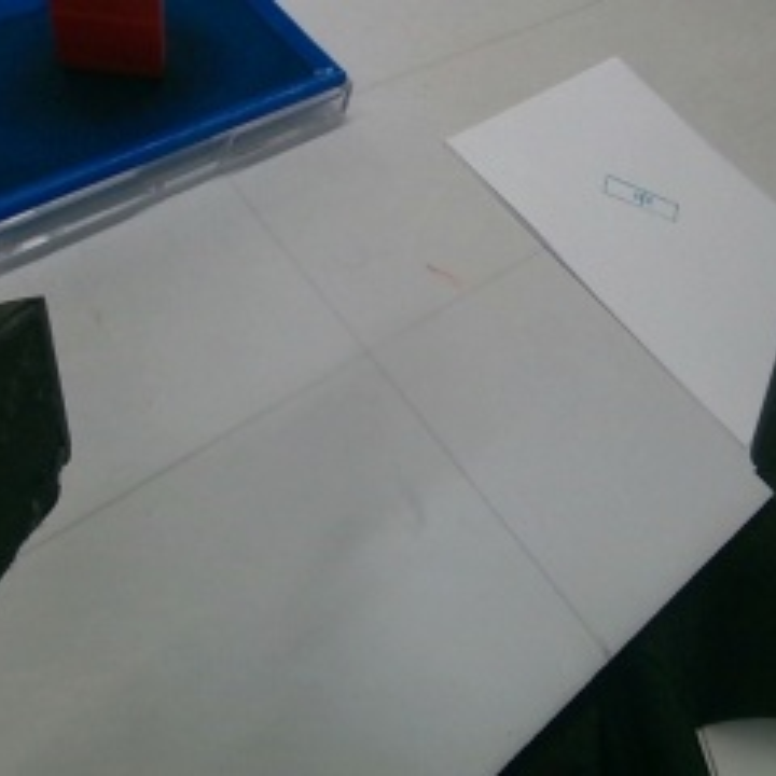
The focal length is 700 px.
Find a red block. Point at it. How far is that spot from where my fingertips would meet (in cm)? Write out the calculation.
Where the fingertips would meet: at (393, 357), depth ~ 10.8 cm
Red block: at (127, 43), depth ~ 21.8 cm
Forward = object depth - fingertip depth = 21.8 - 10.8 = 11.0 cm
Right of the fingertips ~ -7.8 cm
Down from the fingertips ~ -10.3 cm
Straight-line distance = sqrt(forward**2 + right**2 + down**2) = sqrt(11.0**2 + (-7.8)**2 + (-10.3)**2) = 17.0 cm
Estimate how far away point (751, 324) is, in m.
0.249
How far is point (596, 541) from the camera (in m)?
0.199
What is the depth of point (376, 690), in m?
0.168
